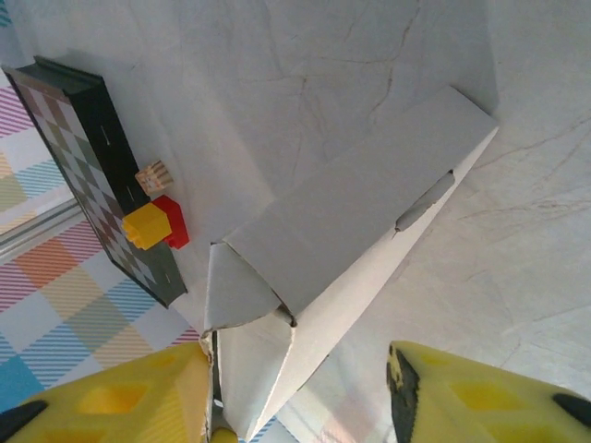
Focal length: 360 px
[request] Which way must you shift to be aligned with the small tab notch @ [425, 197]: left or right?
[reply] The small tab notch @ [425, 197]? right.
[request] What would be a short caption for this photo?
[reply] Gripper approaching a white cardboard box
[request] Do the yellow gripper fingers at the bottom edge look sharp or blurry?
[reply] Somewhat blurry
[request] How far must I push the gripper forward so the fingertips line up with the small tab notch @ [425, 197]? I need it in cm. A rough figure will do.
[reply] 5 centimetres in the pointing direction.
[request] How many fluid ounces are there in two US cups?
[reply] 16 fluid ounces
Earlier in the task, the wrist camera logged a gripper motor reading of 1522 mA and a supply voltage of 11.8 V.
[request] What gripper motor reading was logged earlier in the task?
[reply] 1522 mA
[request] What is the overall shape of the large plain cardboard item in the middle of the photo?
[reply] A long rectangular box
